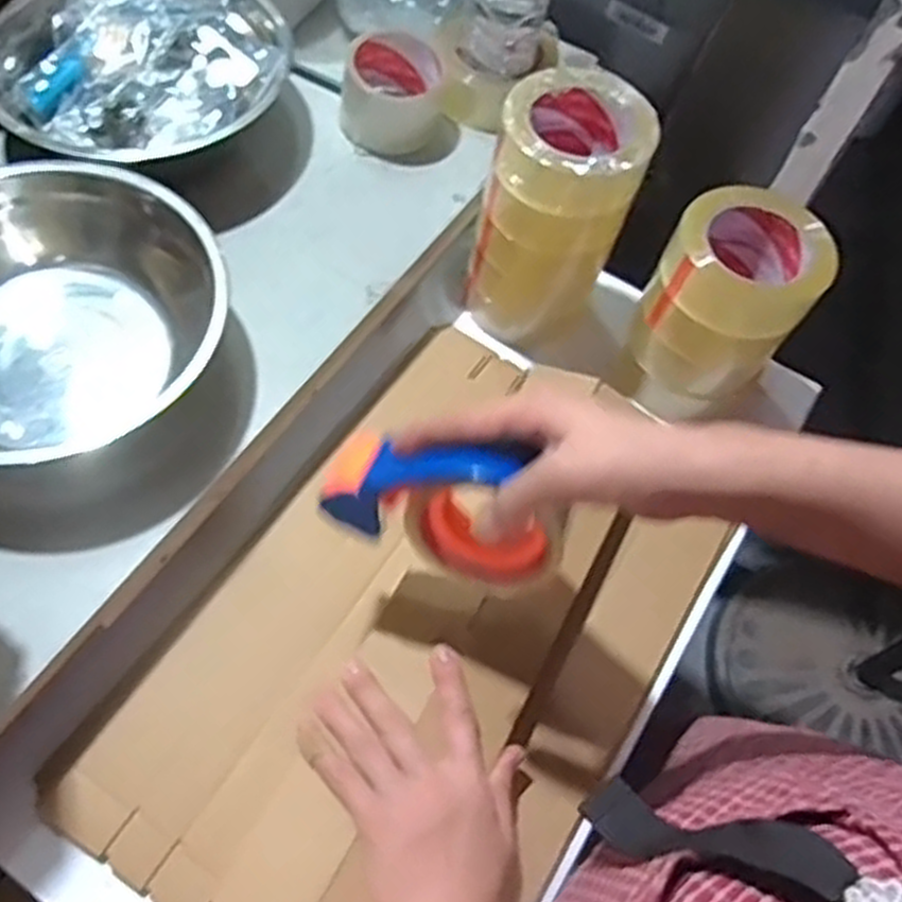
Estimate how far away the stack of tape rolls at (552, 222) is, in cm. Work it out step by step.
Edge pixels: (603, 70), (493, 336)
Physical size ~ 23.5 cm
Size in pixels = sqrt((603 - 493)**2 + (336 - 70)**2) = 288 px
Focal length ~ 840 px
Depth = focal length * physical size / size in pixels = 840 * 23.5 / 288 = 68.5 cm
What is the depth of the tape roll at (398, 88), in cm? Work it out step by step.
Edge pixels: (392, 32), (392, 159)
Physical size ~ 11.1 cm
Size in pixels = 159 - 32 = 127 px
Depth = focal length * physical size / size in pixels = 840 * 11.1 / 127 = 73.4 cm
